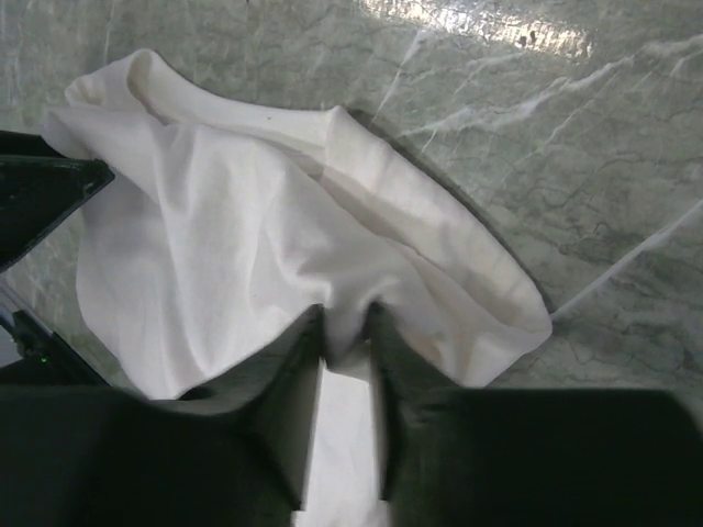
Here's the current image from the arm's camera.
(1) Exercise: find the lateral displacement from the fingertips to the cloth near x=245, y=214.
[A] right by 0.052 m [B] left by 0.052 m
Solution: B
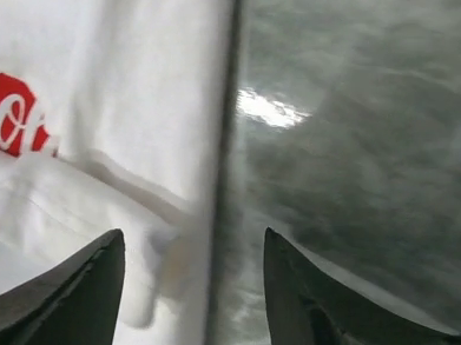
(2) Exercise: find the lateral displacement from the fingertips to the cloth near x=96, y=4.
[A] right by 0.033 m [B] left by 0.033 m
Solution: B
